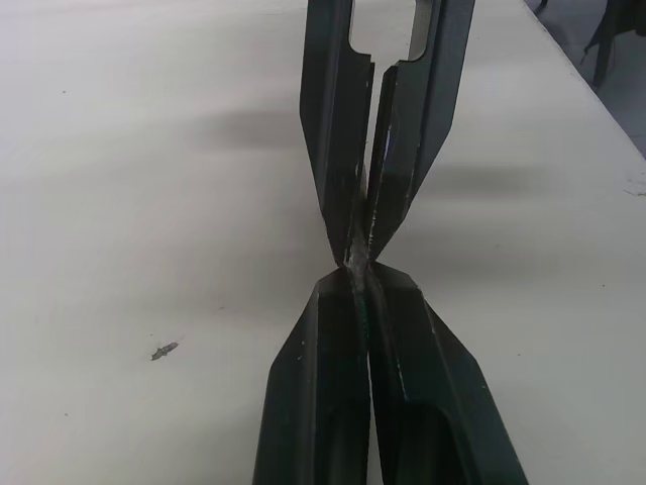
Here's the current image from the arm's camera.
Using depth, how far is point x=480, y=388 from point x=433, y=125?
I'd say 5.4cm.
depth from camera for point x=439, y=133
Looks like 8.8cm.
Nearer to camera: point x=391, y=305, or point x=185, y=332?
That would be point x=391, y=305.
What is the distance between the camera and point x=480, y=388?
The camera is 6.2cm from point x=480, y=388.
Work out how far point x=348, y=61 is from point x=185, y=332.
They're about 7.5cm apart.
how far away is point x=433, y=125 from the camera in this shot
Roughly 8.6cm from the viewpoint.
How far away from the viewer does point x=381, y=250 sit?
Depth: 9.3cm.
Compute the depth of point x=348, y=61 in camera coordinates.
It's 8.0cm away.
